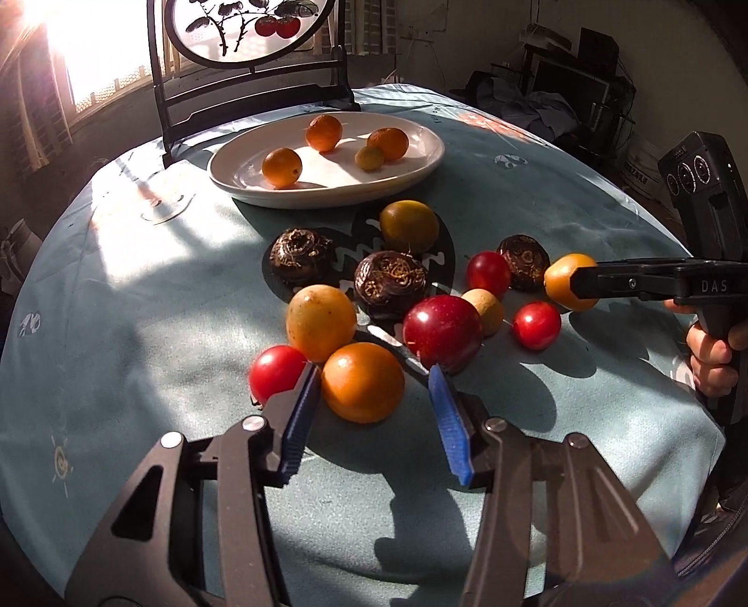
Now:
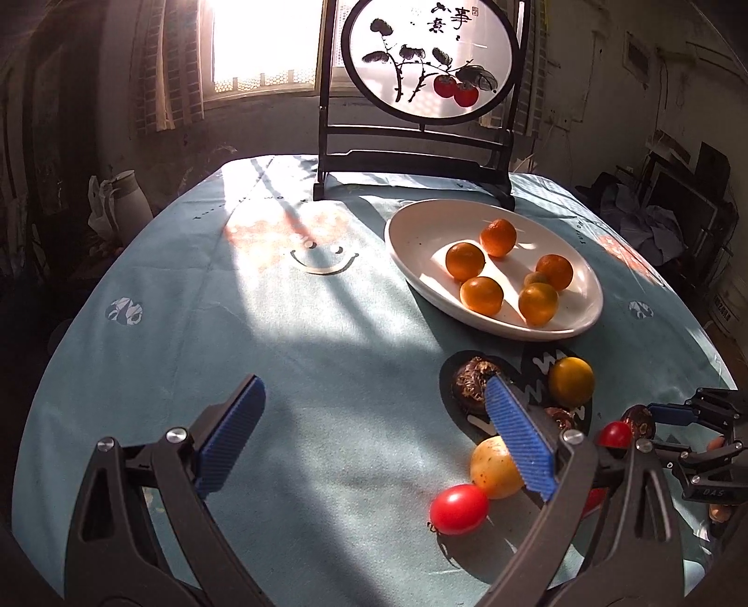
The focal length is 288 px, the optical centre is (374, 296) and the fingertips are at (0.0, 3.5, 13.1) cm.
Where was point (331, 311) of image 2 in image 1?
[169, 244]
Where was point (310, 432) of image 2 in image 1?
[151, 346]
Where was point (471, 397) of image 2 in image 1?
[284, 265]
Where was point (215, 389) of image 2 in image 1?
[89, 343]
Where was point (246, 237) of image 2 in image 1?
[106, 220]
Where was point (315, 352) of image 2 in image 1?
[154, 280]
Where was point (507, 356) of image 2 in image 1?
[333, 224]
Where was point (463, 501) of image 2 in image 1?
[276, 361]
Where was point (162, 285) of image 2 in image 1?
[51, 287]
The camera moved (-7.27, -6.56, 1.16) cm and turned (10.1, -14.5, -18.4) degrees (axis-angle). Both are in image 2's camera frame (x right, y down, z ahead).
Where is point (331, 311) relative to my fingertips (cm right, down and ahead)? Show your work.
Same point in image 1: (169, 244)
Lens distortion: too large to triangulate
Depth ~ 24.3 cm
Right of the camera = (x - centre x) * depth / focal length = (331 - 374) * 24.3 / 288 = -3.6 cm
Down from the camera = (y - centre y) * depth / focal length = (311 - 296) * 24.3 / 288 = 1.3 cm
Offset = (right, down, depth) - fingertips = (-3.6, 1.3, 24.3) - (0.0, 3.5, 13.1) = (-3.6, -2.2, 11.2) cm
Would the fingertips close on that exact spot? no
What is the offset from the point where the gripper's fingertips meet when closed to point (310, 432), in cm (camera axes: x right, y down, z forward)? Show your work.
Same point in image 1: (151, 346)
Lens distortion: too large to triangulate
Depth ~ 16.2 cm
Right of the camera ~ -4.0 cm
Down from the camera ~ 8.5 cm
Offset = (right, down, depth) - fingertips = (-4.0, 8.5, 16.2) - (0.0, 3.5, 13.1) = (-4.0, 5.0, 3.1) cm
Would the fingertips close on that exact spot? no
